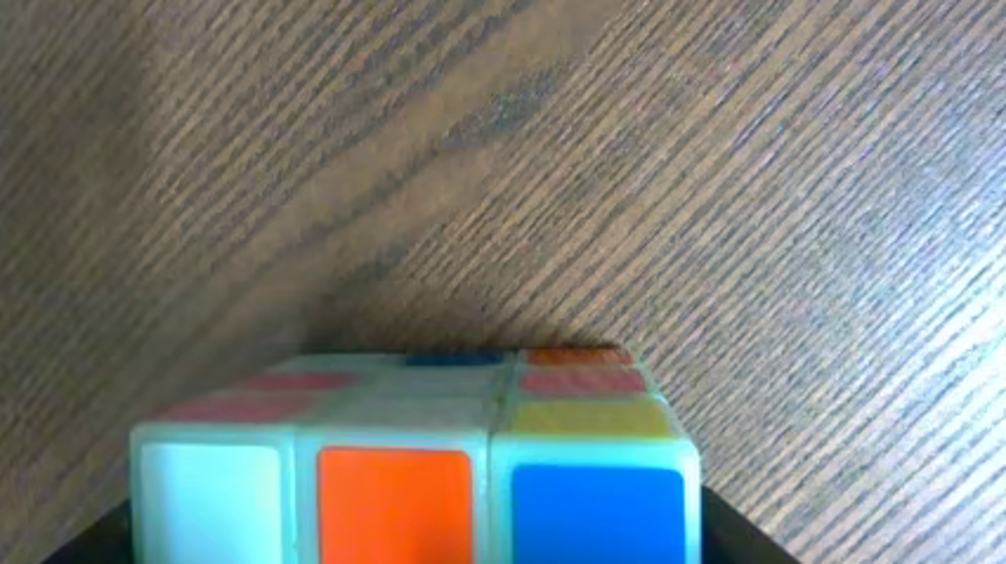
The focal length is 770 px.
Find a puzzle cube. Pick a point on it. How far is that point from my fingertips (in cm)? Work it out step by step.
Where the fingertips would meet: at (397, 531), depth ≈ 9.5 cm
Puzzle cube: at (393, 454), depth ≈ 7.2 cm
Forward = object depth - fingertip depth = 7.2 - 9.5 = -2.3 cm
Right of the fingertips ≈ 0.0 cm
Down from the fingertips ≈ -1.6 cm
Total distance = √(forward² + right² + down²) = √((-2.3)² + 0.0² + (-1.6)²) = 2.8 cm
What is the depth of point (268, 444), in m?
0.075
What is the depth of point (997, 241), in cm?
11.2
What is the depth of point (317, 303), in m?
0.132
